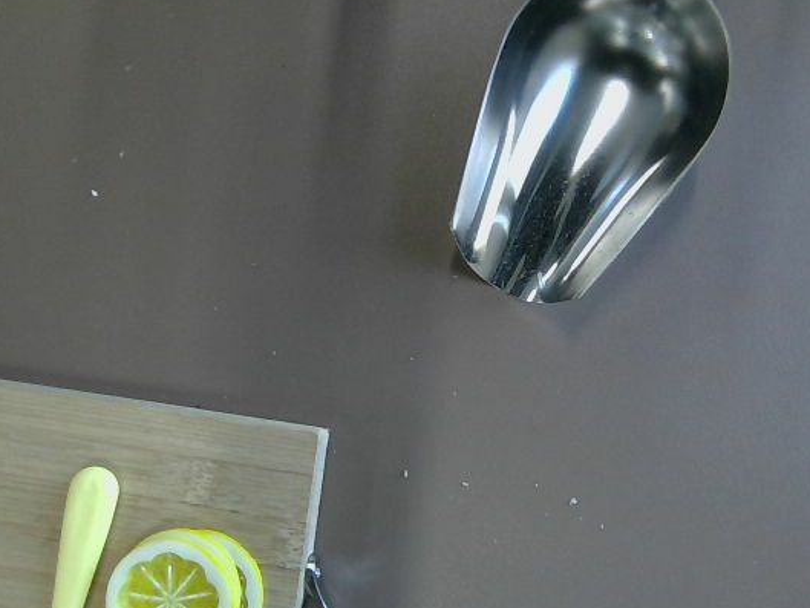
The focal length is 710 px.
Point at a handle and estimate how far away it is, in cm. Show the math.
Pixel: (94, 490)
Edge pixels: (59, 559), (96, 568)
Size in the image = √((96 − 59)² + (568 − 559)²) = 38 px
True size ≈ 1.7 cm
Distance from the camera = focal length × true size / size in the image = 710 × 1.7 / 38 = 31.8 cm
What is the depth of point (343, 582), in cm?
34.0
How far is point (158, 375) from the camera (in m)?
0.345
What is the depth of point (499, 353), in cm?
33.6
